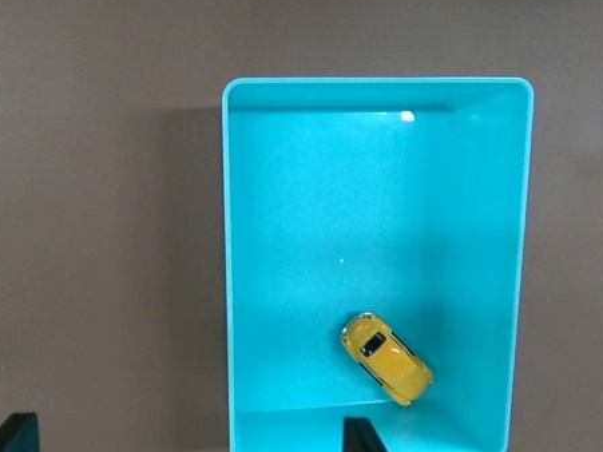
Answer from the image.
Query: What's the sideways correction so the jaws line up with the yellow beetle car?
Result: Right: 147 mm
